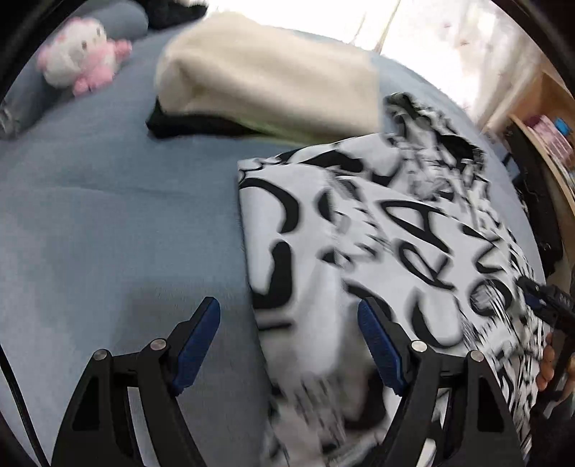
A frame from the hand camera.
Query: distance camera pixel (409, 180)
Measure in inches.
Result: 8.4 inches
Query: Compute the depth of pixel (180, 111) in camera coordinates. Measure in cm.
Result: 19.0 centimeters
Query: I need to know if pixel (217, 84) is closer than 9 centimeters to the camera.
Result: No
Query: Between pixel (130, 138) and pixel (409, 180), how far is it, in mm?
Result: 329 millimeters
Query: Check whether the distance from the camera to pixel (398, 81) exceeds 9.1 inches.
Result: Yes
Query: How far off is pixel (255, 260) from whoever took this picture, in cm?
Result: 14.9 centimeters
